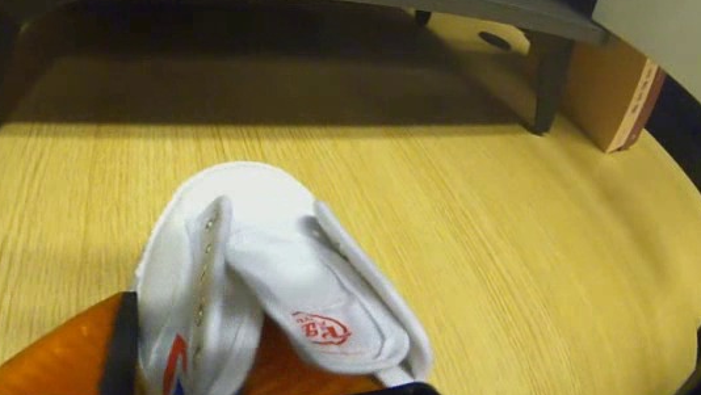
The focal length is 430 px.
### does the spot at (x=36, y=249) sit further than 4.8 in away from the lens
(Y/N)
Y.

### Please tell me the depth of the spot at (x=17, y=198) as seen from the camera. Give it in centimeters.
The depth is 17 cm.

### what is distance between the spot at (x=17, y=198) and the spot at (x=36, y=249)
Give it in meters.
The distance is about 0.04 m.

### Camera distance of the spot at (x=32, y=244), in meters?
About 0.16 m.

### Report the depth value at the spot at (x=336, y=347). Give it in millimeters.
About 121 mm from the camera.

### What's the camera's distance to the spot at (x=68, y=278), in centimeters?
I'd estimate 16 cm.

